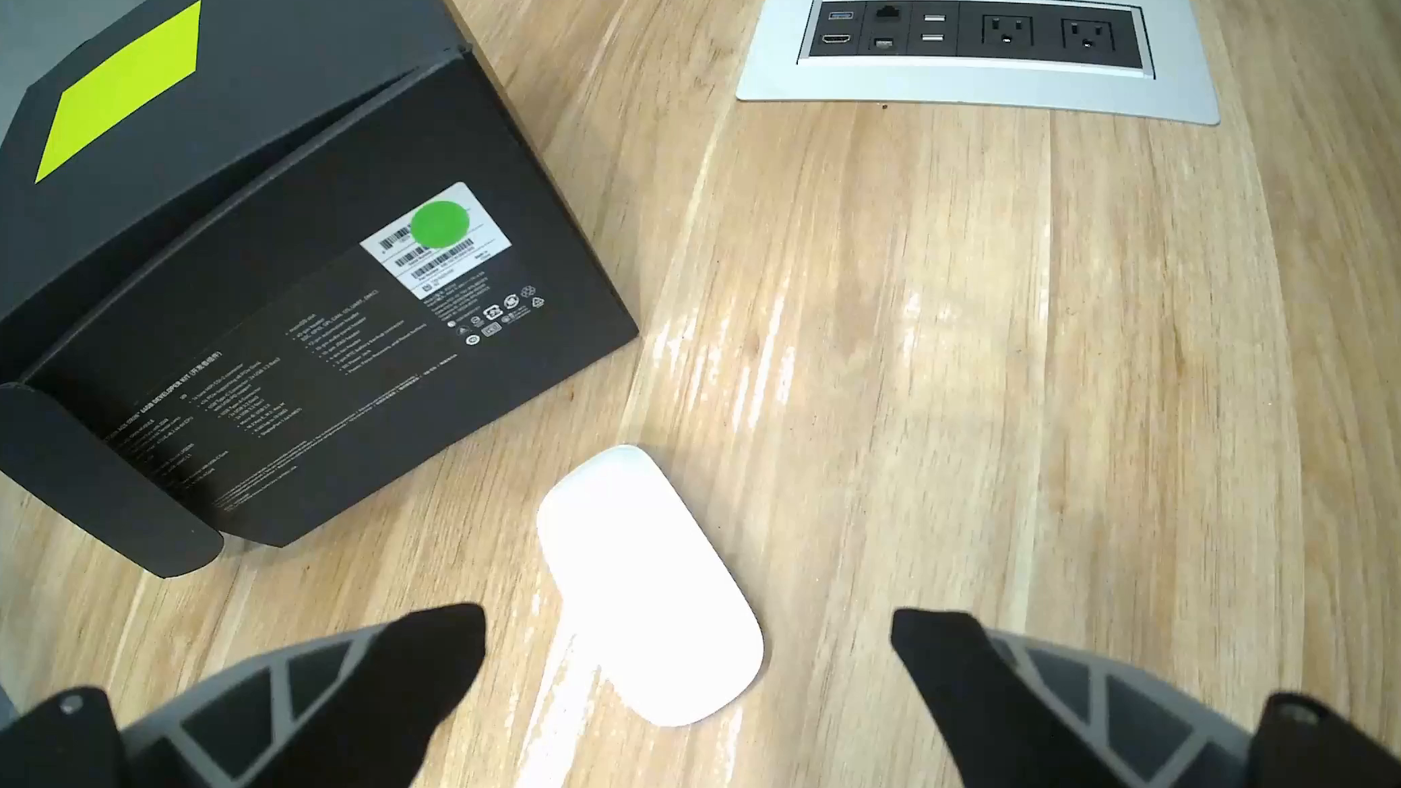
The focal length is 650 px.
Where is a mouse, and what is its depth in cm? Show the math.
Location: (666, 619)
Edges: (568, 473), (721, 708)
Size in pixels = sqrt((721 - 568)^2 + (708 - 473)^2) = 280 px
Actual size: about 11.3 cm
Distance from the camera = focal length * actual size / size in pixels = 650 * 11.3 / 280 = 26.2 cm
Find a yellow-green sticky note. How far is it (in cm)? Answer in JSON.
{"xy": [120, 85], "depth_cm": 20.4}
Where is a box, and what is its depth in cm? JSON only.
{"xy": [276, 252], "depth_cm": 18.2}
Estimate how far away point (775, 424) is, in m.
0.271
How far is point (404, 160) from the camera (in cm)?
18.1
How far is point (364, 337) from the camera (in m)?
0.222
